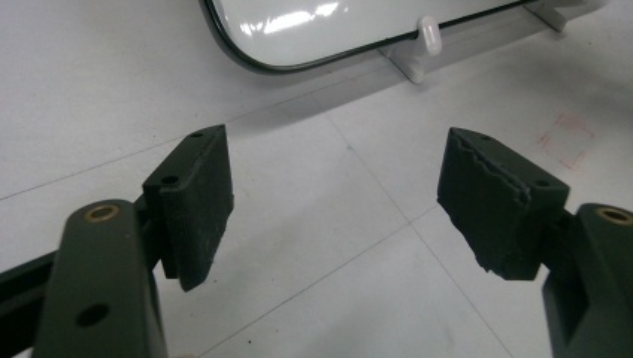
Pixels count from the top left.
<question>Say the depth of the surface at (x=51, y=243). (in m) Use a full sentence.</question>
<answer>The depth of the surface at (x=51, y=243) is 0.125 metres.</answer>
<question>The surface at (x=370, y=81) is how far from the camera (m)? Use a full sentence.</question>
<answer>In camera coordinates, the surface at (x=370, y=81) has a depth of 0.204 metres.</answer>
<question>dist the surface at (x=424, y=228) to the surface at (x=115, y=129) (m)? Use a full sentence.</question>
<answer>The surface at (x=424, y=228) and the surface at (x=115, y=129) are 0.157 metres apart.</answer>
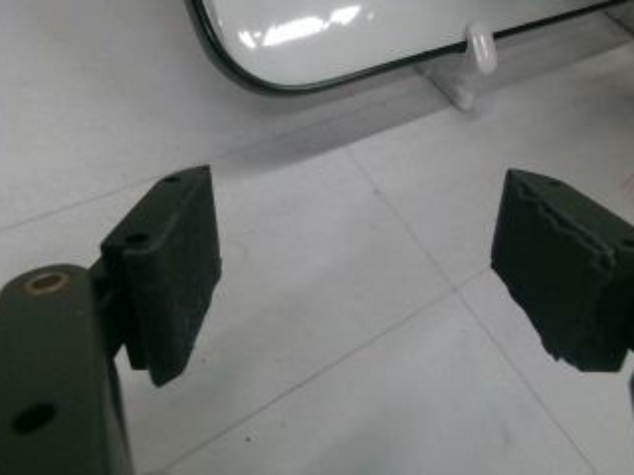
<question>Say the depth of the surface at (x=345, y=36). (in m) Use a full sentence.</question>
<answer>The depth of the surface at (x=345, y=36) is 0.162 metres.</answer>
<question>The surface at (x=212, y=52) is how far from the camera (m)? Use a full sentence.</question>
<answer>In camera coordinates, the surface at (x=212, y=52) has a depth of 0.144 metres.</answer>
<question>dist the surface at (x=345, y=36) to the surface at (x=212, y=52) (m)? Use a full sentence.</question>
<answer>The surface at (x=345, y=36) and the surface at (x=212, y=52) are 0.051 metres apart.</answer>
